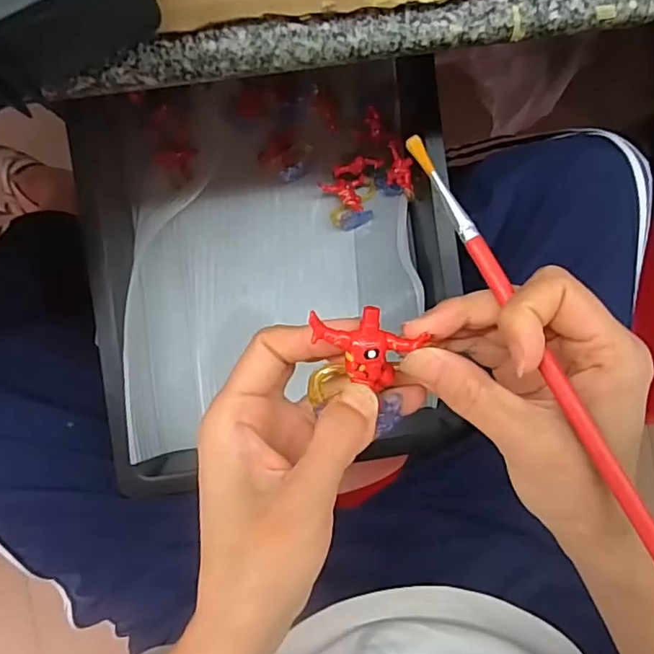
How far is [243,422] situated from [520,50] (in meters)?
1.03

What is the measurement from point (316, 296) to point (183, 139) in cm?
19.9

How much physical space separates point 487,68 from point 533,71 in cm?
8.4

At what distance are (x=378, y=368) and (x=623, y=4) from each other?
28.9cm

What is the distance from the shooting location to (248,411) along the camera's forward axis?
22.3cm

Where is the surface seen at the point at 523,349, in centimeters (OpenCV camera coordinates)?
(7.2, 0.8, 19.7)

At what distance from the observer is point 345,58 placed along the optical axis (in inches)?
12.81

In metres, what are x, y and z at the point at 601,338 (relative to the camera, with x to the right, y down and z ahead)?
(0.101, 0.004, 0.197)

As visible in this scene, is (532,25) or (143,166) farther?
(143,166)

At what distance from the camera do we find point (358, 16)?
32.0 cm

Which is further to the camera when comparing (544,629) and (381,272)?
(381,272)

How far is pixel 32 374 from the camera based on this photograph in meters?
0.52

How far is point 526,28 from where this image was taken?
32.6 centimetres

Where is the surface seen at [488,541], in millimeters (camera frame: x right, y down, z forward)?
(121, 159, 405)

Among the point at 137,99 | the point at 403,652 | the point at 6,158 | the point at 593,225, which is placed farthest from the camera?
the point at 6,158

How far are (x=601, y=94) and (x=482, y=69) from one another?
0.724 feet

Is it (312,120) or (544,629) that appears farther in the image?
(312,120)

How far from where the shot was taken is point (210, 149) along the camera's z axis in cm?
54.9

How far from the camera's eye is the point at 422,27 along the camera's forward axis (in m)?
0.32

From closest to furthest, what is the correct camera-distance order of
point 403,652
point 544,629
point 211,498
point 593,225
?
1. point 211,498
2. point 403,652
3. point 544,629
4. point 593,225

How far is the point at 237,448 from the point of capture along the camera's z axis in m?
0.21

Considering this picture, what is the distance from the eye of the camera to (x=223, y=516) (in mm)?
212

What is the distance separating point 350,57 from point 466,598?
13.63 inches
